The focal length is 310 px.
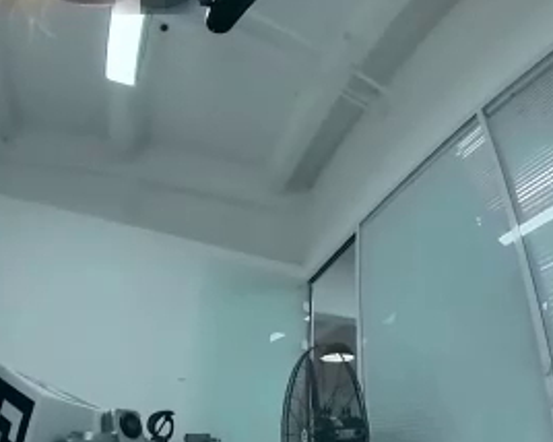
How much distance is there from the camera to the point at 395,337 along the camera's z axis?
1.341 meters

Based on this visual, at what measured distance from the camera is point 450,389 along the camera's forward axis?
35.51 inches

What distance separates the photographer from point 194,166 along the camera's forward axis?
10.790ft

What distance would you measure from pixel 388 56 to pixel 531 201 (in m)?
1.830

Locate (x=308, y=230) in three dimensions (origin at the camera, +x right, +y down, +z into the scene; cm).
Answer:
(30.0, 8.5, 311.0)

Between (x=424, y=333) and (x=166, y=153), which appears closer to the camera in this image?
(x=424, y=333)

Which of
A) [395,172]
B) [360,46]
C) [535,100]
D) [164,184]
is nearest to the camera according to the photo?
[535,100]

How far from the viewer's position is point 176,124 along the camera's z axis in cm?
308.5

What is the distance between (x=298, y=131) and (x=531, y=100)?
6.410 feet

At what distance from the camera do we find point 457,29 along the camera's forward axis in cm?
166.8

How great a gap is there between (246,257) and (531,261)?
2.328m

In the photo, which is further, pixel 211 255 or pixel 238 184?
pixel 238 184

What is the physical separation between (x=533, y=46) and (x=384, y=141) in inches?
44.66

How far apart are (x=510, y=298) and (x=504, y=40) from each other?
4.263 feet

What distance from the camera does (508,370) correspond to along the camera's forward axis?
0.687 meters

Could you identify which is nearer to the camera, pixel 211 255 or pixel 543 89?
pixel 543 89

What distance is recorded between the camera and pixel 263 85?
2672 millimetres

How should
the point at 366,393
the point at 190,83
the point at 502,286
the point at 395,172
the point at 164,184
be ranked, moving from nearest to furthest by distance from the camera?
the point at 502,286 < the point at 366,393 < the point at 395,172 < the point at 190,83 < the point at 164,184

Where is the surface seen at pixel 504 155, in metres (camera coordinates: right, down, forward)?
(0.844, -0.308, 1.013)

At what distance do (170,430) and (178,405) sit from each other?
0.347 metres

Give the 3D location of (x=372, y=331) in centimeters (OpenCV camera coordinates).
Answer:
(48.3, 58.4, 154.9)

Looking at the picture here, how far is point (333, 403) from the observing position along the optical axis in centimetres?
116.8

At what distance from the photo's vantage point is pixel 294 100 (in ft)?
8.967
